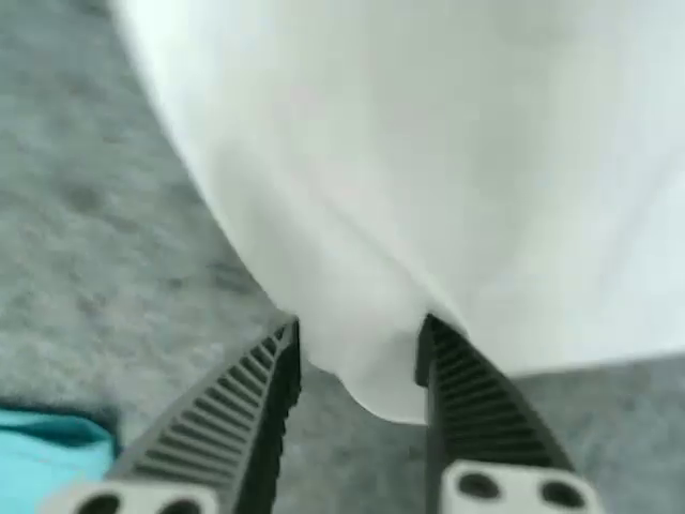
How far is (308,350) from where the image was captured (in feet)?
0.49

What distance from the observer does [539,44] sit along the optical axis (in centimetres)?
11.6

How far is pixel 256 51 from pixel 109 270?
72mm

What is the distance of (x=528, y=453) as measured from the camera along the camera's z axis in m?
0.08

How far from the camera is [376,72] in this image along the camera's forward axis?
0.12m

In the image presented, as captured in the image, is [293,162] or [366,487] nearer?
[293,162]

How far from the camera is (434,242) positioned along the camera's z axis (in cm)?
13.8

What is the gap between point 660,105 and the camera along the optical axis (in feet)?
0.41

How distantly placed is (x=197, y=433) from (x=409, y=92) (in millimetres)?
90

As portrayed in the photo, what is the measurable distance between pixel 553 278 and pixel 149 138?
12.0 cm

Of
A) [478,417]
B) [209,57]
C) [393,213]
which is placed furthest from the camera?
[393,213]

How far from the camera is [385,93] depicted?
11.9cm

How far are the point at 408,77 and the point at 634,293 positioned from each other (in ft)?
0.32

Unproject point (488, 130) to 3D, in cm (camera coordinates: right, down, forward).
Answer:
(3.8, -3.3, 12.5)

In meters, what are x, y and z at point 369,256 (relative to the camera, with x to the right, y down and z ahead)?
(0.008, -0.001, 0.135)

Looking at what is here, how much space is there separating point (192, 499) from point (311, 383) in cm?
8.9

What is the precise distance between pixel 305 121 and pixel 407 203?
0.04m

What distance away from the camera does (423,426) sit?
0.17 m

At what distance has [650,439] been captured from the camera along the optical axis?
0.18 meters

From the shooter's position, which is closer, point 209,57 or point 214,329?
point 209,57

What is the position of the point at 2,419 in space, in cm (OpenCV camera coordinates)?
(-10.8, 5.1, 15.4)

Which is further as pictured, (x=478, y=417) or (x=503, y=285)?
(x=503, y=285)

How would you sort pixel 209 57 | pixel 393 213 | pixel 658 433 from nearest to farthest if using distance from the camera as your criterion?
pixel 209 57 → pixel 393 213 → pixel 658 433
